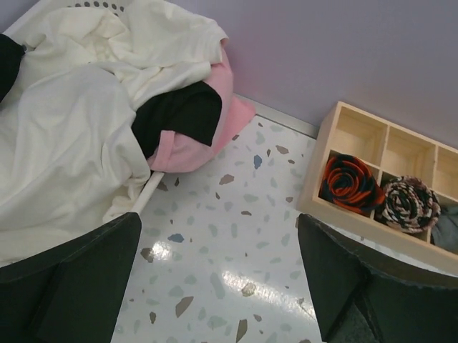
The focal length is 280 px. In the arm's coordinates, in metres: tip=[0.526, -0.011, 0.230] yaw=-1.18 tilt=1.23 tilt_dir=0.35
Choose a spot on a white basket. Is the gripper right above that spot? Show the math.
White basket: at (19, 30)
Where the gripper would land: (204, 257)
Offset right in the picture ≈ -0.228 m
Offset up in the picture ≈ 0.247 m
Picture right, in the arm's axes = (cos(yaw), sin(yaw)) = (cos(-1.18), sin(-1.18)) = (0.381, -0.925)
Picture up, in the arm's axes = (-sin(yaw), cos(yaw)) = (0.925, 0.381)
Move = offset right × picture right + offset up × picture up = -0.228 × (0.381, -0.925) + 0.247 × (0.925, 0.381) = (0.142, 0.305) m
Goal = tip + move = (0.526, -0.011) + (0.142, 0.305) = (0.668, 0.294) m
Length of the move = √(0.142² + 0.305²) = 0.336 m
Lined up (within 0.02 m)? 0.336 ≥ 0.02, so no
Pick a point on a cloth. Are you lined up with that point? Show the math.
Cloth: at (411, 210)
Where the gripper would land: (204, 257)
Offset right in the picture ≈ 0.253 m
Offset up in the picture ≈ 0.052 m
Picture right, in the arm's axes = (cos(yaw), sin(yaw)) = (cos(-1.18), sin(-1.18)) = (0.381, -0.925)
Picture up, in the arm's axes = (-sin(yaw), cos(yaw)) = (0.925, 0.381)
Move = offset right × picture right + offset up × picture up = 0.253 × (0.381, -0.925) + 0.052 × (0.925, 0.381) = (0.144, -0.214) m
Goal = tip + move = (0.526, -0.011) + (0.144, -0.214) = (0.670, -0.225) m
Length of the move = √(0.144² + (-0.214)²) = 0.258 m
Lined up (within 0.02 m)? 0.258 ≥ 0.02, so no
